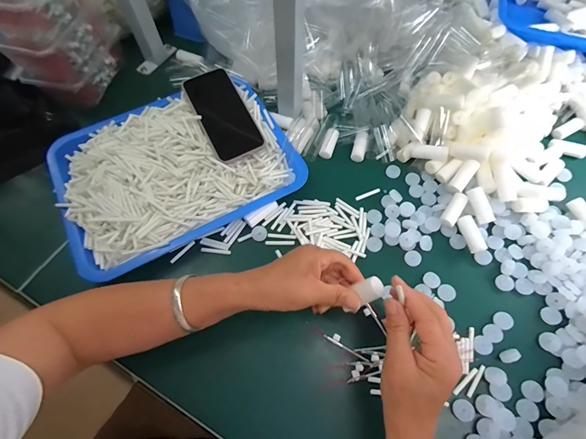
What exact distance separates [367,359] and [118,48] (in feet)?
2.089

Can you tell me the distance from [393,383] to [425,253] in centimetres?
20.5

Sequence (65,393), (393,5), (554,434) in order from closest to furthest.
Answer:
(554,434) < (65,393) < (393,5)

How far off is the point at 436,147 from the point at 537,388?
327 millimetres

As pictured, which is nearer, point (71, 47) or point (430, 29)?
point (71, 47)

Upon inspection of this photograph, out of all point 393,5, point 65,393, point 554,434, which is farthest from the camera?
point 393,5

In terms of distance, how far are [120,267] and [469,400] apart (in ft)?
1.440

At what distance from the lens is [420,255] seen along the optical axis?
0.423 meters

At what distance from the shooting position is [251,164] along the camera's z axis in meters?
0.466

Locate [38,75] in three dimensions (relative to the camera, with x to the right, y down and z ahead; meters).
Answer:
(-0.391, -0.223, 0.474)

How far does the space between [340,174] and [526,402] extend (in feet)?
1.184

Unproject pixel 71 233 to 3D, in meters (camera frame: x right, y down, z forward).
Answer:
(-0.283, 0.017, 0.395)

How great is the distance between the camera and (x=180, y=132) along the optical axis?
462mm

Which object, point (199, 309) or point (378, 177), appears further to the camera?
point (378, 177)

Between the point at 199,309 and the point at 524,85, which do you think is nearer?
the point at 199,309

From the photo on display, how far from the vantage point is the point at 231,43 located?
18.94 inches

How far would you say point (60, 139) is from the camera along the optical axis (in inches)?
17.91

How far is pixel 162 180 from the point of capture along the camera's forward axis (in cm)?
44.0

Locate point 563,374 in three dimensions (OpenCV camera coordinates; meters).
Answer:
(0.313, 0.179, 0.359)

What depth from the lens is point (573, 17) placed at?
576mm

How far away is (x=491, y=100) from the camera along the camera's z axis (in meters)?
0.477

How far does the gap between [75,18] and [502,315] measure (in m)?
0.724

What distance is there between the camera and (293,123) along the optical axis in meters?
0.514
